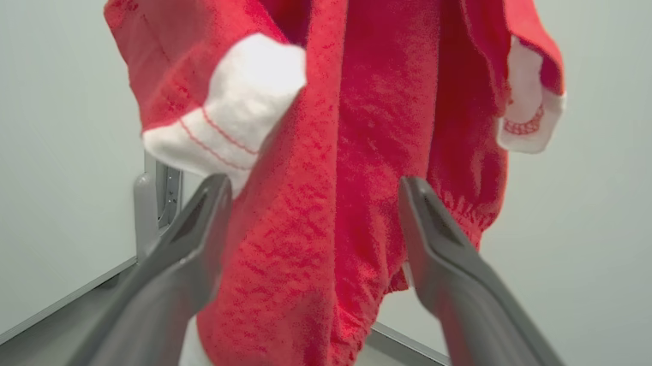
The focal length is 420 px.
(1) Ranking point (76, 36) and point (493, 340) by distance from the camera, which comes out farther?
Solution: Of point (76, 36) and point (493, 340), the camera is farther from point (76, 36).
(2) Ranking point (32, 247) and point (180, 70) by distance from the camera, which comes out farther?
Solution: Of point (32, 247) and point (180, 70), the camera is farther from point (32, 247).
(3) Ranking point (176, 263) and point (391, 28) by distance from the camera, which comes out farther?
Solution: Of point (176, 263) and point (391, 28), the camera is farther from point (391, 28).
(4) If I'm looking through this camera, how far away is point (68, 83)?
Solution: Point (68, 83) has a depth from the camera of 535 mm.
